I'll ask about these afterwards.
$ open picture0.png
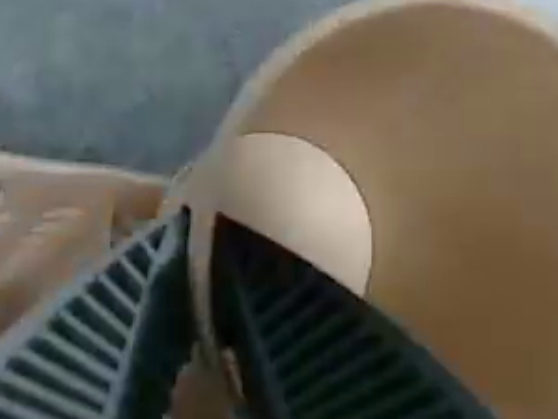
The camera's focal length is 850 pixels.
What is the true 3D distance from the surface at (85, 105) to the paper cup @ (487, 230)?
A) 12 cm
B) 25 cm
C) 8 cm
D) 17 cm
B

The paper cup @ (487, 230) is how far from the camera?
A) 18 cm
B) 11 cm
A

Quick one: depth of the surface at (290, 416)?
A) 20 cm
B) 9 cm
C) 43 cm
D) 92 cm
B

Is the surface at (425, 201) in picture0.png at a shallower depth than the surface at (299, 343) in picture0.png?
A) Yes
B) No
B

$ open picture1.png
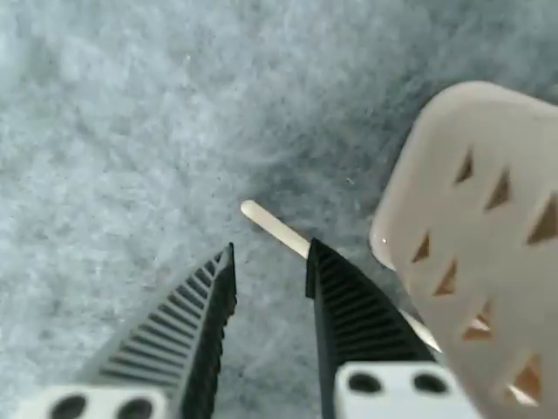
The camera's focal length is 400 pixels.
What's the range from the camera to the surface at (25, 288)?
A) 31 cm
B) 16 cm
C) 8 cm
B

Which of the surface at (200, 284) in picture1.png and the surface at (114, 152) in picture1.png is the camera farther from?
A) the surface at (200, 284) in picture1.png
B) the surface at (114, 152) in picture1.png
B

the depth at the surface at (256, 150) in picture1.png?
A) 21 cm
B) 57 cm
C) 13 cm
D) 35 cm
C

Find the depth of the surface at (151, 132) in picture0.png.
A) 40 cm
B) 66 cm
A

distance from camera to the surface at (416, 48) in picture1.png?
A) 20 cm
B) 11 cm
B

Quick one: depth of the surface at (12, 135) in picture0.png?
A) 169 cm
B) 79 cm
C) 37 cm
C

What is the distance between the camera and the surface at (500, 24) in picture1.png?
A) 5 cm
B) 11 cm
B

